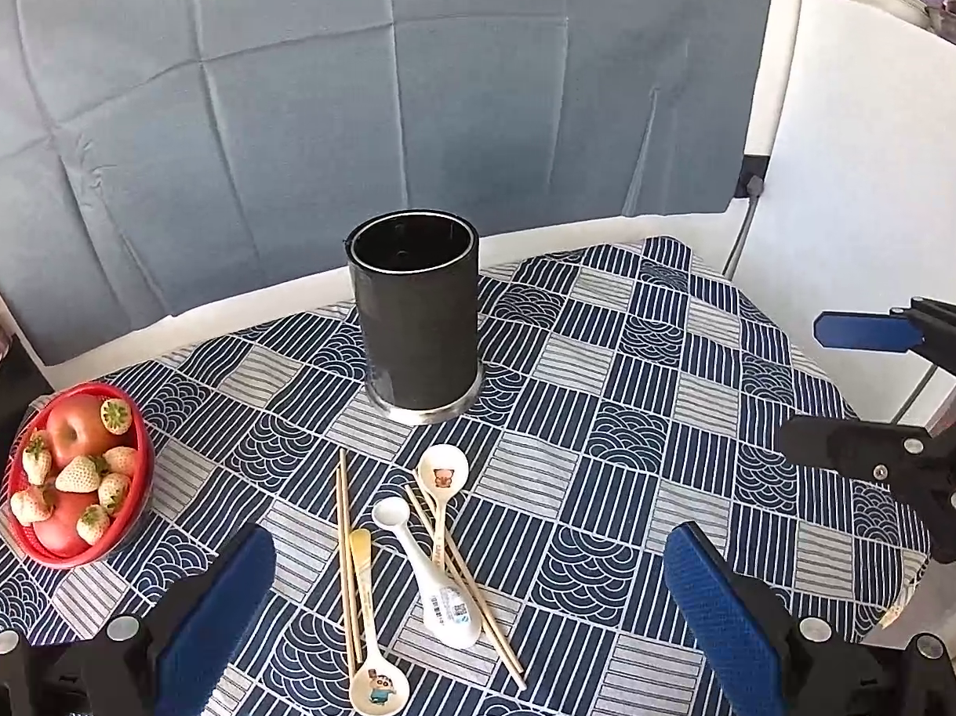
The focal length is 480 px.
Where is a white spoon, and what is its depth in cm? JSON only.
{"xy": [452, 619], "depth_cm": 32.0}
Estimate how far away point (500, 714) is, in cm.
27.6
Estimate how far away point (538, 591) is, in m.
0.339
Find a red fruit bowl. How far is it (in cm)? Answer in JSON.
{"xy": [135, 438], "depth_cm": 35.0}
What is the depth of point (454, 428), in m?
0.444
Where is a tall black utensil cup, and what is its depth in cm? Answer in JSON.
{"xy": [439, 343], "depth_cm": 39.1}
